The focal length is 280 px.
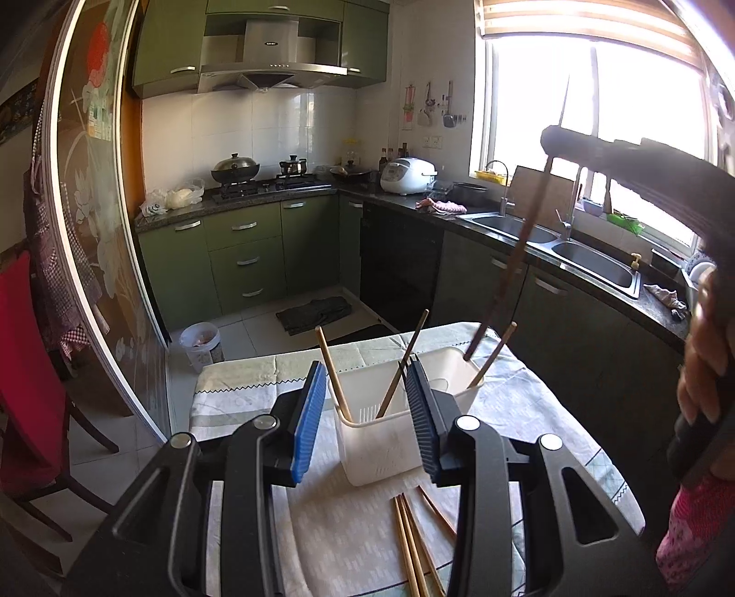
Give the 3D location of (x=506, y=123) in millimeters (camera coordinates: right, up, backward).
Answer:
(832, 1045, -1277)

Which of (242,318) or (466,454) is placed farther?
(242,318)

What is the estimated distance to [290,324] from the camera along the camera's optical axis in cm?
174.0

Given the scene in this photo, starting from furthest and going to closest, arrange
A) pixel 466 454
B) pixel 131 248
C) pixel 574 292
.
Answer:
pixel 131 248 → pixel 574 292 → pixel 466 454

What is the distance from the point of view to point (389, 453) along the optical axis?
0.256 metres

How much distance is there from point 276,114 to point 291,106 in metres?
0.136

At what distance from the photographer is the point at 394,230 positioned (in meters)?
1.379

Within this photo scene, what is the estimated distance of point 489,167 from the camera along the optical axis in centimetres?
144.9

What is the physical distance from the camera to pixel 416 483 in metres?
0.297

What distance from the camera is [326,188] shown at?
1.664m

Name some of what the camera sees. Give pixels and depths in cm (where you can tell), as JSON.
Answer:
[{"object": "red chair", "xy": [28, 391]}, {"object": "white plastic utensil holder", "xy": [386, 441], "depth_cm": 23.8}, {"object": "tablecloth", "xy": [322, 528], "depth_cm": 24.1}, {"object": "sink", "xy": [593, 262], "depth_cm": 89.4}]

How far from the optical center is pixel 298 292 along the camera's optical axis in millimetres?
1919

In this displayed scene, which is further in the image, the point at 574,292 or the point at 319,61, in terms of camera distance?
the point at 319,61

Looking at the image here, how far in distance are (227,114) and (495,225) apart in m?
1.879

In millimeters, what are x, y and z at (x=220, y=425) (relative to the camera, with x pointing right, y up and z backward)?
(-217, -186, -354)

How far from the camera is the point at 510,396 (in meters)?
0.418

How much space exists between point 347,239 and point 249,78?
1293mm

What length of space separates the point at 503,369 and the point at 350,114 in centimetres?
232.2
